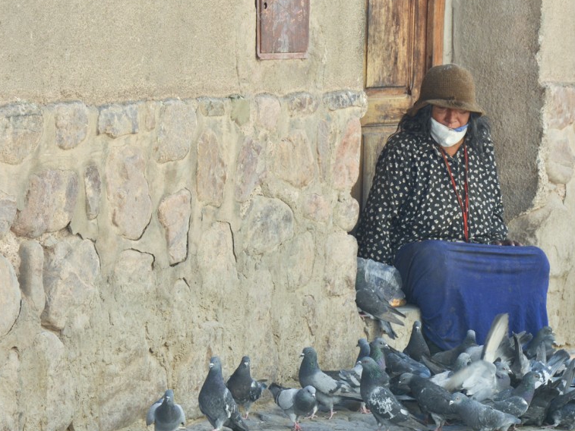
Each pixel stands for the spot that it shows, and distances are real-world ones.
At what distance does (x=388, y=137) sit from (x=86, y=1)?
14.0 ft

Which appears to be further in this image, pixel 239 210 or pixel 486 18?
pixel 486 18

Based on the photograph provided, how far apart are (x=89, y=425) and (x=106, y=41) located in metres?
1.52

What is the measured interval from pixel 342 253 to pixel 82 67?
262cm

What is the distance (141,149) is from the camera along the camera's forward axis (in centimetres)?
1119

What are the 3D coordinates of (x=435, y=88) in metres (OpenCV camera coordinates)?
(0.74, -0.63, 13.89)

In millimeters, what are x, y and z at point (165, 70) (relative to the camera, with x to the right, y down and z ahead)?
(-495, -590, 11375)

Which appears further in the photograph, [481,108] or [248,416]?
[481,108]

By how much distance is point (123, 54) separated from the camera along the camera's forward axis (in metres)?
11.0

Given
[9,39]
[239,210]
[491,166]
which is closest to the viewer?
[9,39]

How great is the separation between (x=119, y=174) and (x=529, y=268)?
3.61 meters

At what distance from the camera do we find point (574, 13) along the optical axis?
48.9ft

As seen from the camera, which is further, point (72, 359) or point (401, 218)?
point (401, 218)

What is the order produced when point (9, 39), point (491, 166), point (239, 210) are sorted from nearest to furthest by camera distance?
point (9, 39) → point (239, 210) → point (491, 166)

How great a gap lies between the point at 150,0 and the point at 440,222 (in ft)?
10.5

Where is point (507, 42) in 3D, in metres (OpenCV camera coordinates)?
(1.17, -0.92, 14.79)

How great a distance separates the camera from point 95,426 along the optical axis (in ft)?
36.3

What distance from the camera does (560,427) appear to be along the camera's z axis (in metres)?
12.2

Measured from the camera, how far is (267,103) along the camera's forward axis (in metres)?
12.1

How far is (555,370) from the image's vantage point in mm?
12812

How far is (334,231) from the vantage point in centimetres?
1300

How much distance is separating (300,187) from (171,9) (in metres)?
1.55

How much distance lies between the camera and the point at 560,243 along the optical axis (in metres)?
15.0
